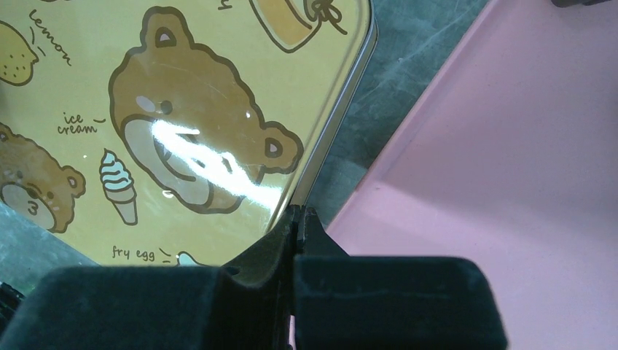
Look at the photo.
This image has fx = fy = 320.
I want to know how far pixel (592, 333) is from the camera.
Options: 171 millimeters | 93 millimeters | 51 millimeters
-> 171 millimeters
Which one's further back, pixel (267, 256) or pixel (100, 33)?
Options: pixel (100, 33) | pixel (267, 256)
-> pixel (100, 33)
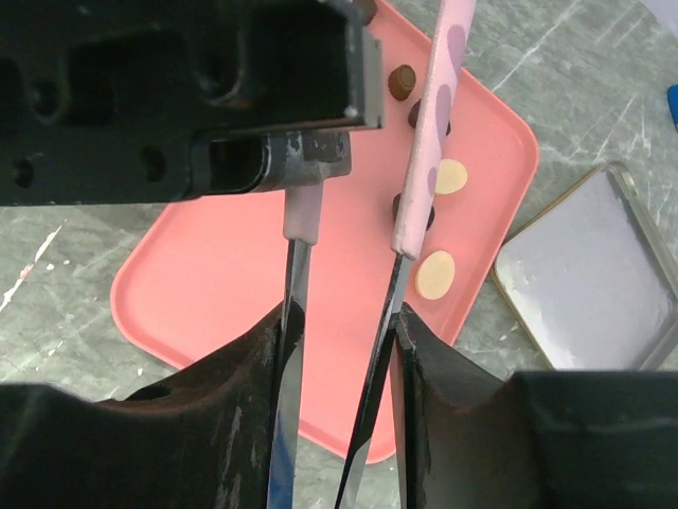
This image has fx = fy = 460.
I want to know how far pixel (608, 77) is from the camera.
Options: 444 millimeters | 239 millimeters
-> 444 millimeters
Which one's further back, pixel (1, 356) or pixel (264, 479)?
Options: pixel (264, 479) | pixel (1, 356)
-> pixel (1, 356)
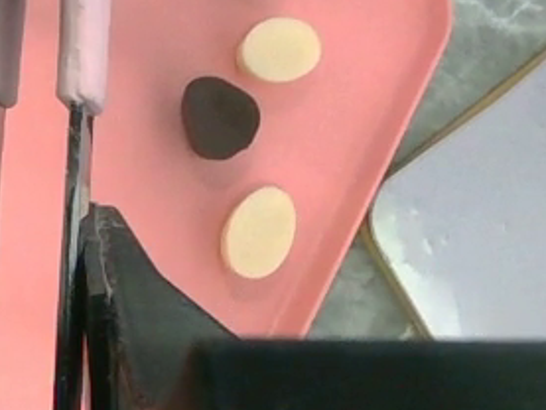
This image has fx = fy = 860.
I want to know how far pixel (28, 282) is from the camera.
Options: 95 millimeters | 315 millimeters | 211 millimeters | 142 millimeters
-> 315 millimeters
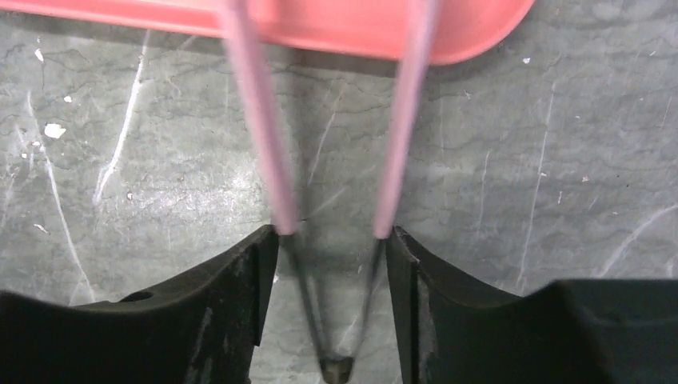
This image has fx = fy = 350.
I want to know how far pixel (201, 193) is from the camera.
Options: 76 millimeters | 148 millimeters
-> 148 millimeters
